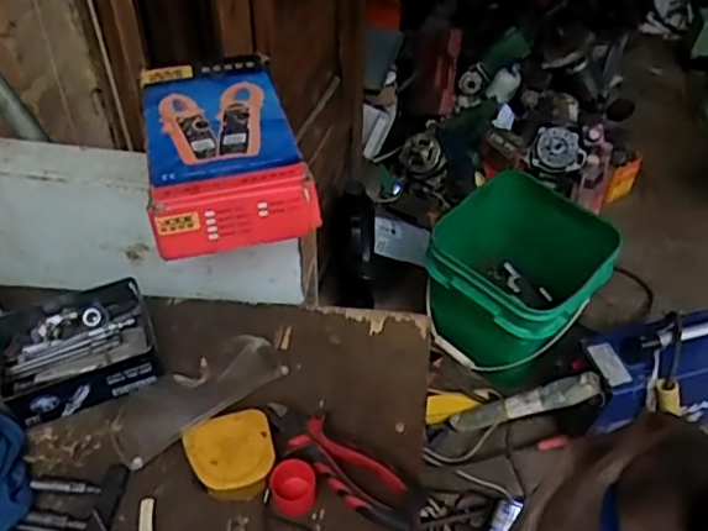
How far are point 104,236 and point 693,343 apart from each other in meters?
0.889

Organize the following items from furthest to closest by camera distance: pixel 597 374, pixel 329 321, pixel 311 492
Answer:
pixel 597 374 → pixel 329 321 → pixel 311 492

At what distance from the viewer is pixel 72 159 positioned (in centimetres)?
60.9

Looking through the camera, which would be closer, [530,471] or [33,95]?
[33,95]

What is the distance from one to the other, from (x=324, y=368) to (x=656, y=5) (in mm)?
776

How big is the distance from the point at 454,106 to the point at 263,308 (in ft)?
2.395

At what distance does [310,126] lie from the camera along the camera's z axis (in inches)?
40.07

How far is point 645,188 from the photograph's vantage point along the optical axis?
1.290 meters

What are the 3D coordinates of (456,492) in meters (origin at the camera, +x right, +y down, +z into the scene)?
(0.180, 0.399, 1.208)

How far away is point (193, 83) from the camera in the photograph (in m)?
0.605

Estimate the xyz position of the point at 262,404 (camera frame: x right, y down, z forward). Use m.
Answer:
(-0.076, 0.115, 0.571)

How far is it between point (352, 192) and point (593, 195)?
16.86 inches

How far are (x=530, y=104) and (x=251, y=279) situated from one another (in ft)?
2.413

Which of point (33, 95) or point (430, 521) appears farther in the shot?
point (430, 521)

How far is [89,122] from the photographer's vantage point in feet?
2.576

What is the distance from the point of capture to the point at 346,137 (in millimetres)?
1189

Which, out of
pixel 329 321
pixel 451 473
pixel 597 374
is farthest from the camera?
pixel 451 473

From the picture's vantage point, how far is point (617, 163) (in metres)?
1.217

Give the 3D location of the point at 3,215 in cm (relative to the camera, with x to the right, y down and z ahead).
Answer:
(-32.0, -4.6, 62.7)

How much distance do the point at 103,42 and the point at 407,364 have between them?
0.454 meters

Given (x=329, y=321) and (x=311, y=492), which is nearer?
(x=311, y=492)

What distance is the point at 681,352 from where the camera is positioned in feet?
3.536

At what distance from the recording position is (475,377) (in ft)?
4.130
